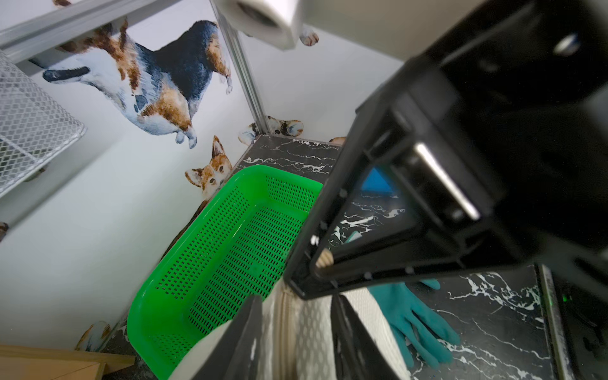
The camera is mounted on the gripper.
From the look of it, the teal glove at (404, 309) is thirty-six centimetres from the camera.
To line the gripper up with the teal glove at (404, 309), it should move eighteen centimetres right and twenty-five centimetres down.
Measured from the camera, the green basket at (224, 263) is forty-eight centimetres away.
The green basket at (224, 263) lies to the gripper's left.
